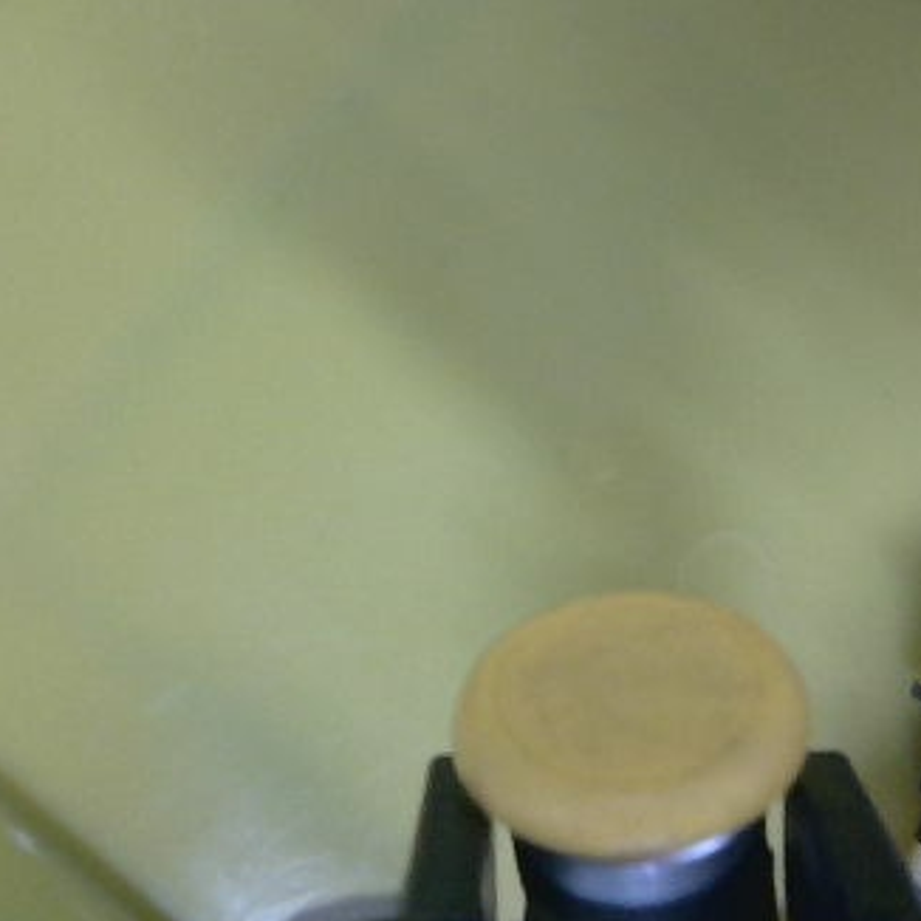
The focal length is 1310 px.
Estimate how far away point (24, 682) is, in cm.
21.9
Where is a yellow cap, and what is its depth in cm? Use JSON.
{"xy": [631, 724], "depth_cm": 14.0}
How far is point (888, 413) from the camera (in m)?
0.22
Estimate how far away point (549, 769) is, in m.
0.14
